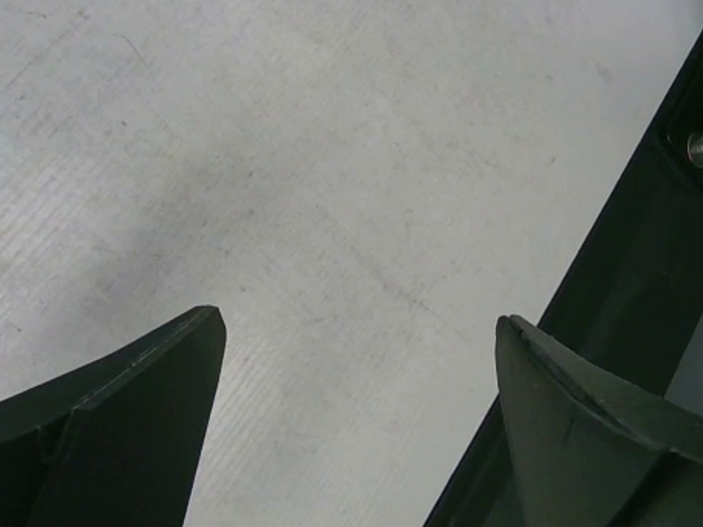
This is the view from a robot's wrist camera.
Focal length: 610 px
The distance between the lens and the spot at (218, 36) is 12 inches.
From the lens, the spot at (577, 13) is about 17 inches away.
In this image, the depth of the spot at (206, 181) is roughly 12 inches.
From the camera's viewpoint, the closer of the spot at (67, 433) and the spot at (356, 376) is the spot at (67, 433).
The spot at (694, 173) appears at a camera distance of 18 inches.
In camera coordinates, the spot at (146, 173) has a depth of 12 inches.
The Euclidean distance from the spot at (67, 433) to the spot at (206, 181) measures 10 inches.
